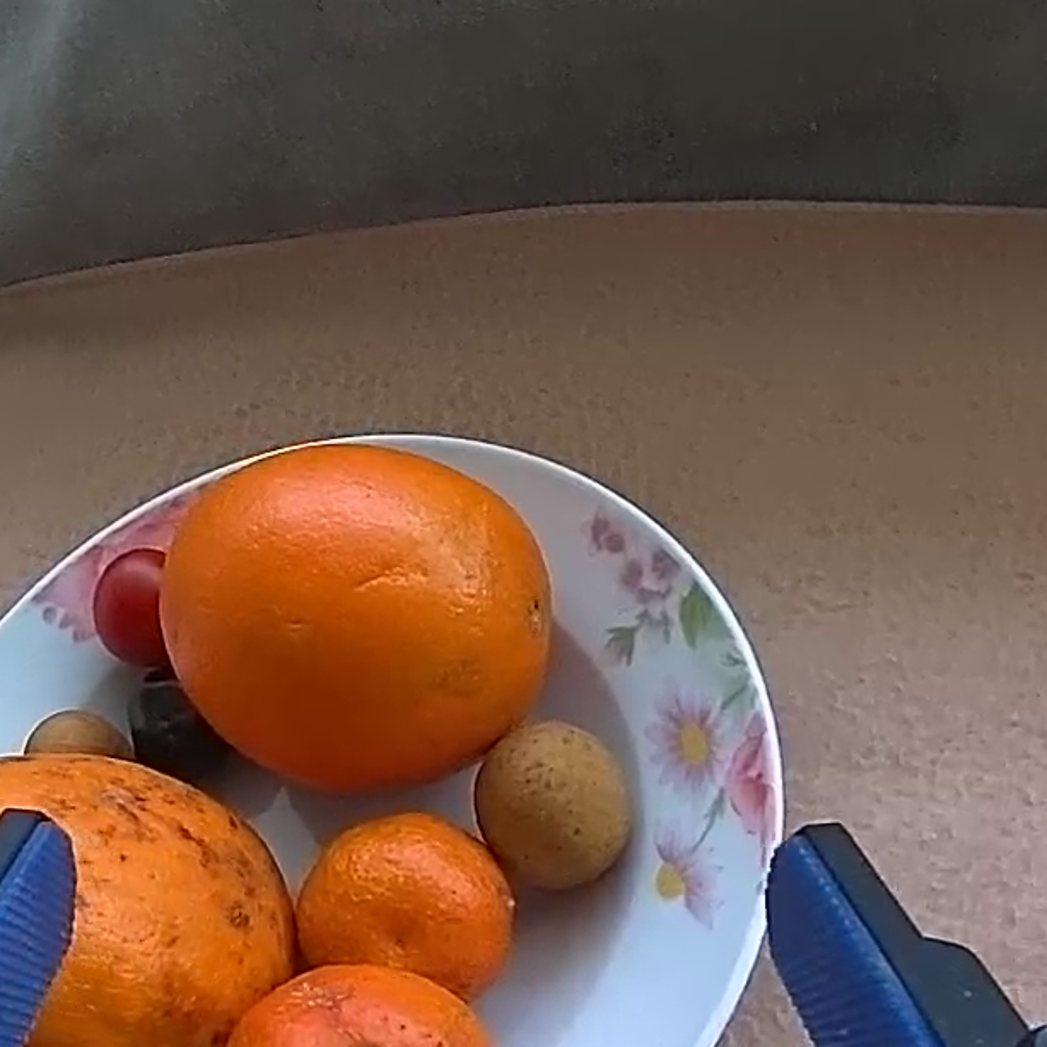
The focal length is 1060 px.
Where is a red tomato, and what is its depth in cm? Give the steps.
Location: (125, 603)
Endpoints: (127, 552), (130, 663)
Apparent size = √((130 − 127)² + (663 − 552)²) = 111 px
Actual size ≈ 2.4 cm
Distance from the camera = focal length × actual size / apparent size = 1060 × 2.4 / 111 = 22.9 cm
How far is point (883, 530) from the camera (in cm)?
21.7
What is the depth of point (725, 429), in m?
0.245
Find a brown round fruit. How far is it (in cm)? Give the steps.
Location: (552, 803)
Endpoints: (503, 740), (605, 871)
Apparent size = √((605 − 503)² + (871 − 740)²) = 166 px
Actual size ≈ 2.8 cm
Distance from the camera = focal length × actual size / apparent size = 1060 × 2.8 / 166 = 17.9 cm
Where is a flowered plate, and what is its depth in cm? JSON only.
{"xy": [619, 988], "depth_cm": 15.8}
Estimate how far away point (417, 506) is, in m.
0.177
